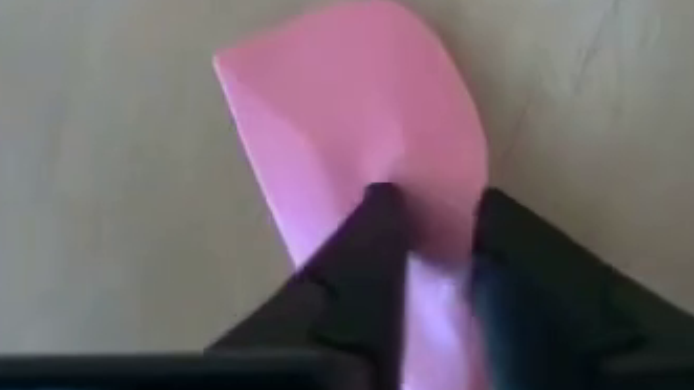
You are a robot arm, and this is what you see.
Before approaching the pink spatula, how far must I move horizontally and vertically to be lined up, in centimetres? Number only. Use signs: + is right and up.
[-1, 2]

